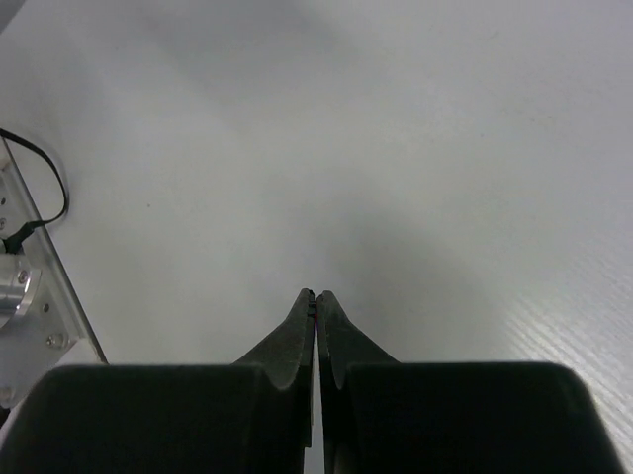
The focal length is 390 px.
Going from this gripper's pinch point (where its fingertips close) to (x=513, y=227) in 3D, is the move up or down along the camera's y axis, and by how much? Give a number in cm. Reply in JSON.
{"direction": "up", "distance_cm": 2.9}

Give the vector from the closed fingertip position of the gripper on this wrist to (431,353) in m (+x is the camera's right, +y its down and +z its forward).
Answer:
(0.056, 0.032, 0.040)

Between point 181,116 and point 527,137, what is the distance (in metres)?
0.230

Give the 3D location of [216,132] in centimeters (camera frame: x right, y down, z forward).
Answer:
(-7.3, -7.4, 26.9)

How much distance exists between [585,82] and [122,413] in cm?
23.4

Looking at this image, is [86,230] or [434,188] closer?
[434,188]

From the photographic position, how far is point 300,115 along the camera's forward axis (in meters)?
0.247

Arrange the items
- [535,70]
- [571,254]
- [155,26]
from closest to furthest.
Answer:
1. [571,254]
2. [535,70]
3. [155,26]

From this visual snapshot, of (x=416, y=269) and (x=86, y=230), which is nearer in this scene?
(x=416, y=269)

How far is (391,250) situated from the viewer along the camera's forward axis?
0.206 metres

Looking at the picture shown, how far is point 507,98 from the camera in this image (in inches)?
7.93

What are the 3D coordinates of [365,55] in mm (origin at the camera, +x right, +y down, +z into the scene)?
(27, -113, 238)

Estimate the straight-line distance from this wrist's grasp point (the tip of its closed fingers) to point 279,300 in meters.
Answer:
0.080

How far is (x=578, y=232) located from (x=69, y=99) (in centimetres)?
39.8

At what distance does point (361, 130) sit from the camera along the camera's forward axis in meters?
0.228

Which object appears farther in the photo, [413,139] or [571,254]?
[413,139]

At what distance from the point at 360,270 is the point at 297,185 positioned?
66 millimetres

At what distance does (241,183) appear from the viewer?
0.826 feet

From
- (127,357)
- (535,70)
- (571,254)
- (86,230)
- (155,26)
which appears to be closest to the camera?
(571,254)

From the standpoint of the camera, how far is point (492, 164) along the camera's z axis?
0.646 ft

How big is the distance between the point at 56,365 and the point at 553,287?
1.022 feet

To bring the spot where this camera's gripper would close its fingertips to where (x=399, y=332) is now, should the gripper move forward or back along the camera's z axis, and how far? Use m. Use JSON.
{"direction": "forward", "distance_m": 0.047}

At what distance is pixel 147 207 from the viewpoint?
27.8 centimetres

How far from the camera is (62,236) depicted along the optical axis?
1.002ft

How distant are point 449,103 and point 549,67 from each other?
51mm

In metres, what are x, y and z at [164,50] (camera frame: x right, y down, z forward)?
(-0.125, -0.151, 0.309)

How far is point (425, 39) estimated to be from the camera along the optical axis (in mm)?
226
